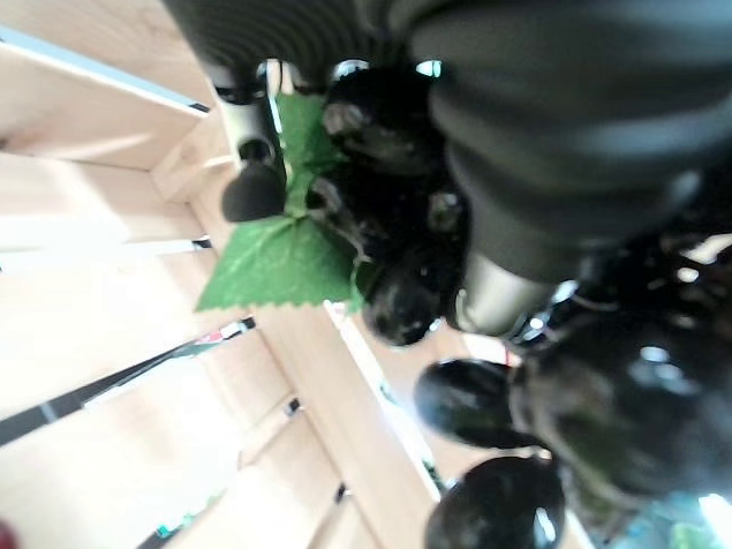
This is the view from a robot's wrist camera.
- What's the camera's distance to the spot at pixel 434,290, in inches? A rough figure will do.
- From where the picture was taken, the spot at pixel 434,290 is about 4 inches away.
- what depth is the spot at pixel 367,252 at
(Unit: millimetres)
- The range from the camera to the spot at pixel 367,252 is 105 millimetres.
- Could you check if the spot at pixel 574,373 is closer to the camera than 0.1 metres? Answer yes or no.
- Yes.
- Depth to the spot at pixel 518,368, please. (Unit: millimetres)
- The range from the camera to the spot at pixel 518,368 is 88 millimetres.
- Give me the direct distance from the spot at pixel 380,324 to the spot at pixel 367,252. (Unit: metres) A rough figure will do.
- The segment joining the spot at pixel 380,324 and the spot at pixel 367,252 has a length of 0.02 metres.
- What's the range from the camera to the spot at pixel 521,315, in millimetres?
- The distance between the lens and the spot at pixel 521,315 is 79 millimetres.
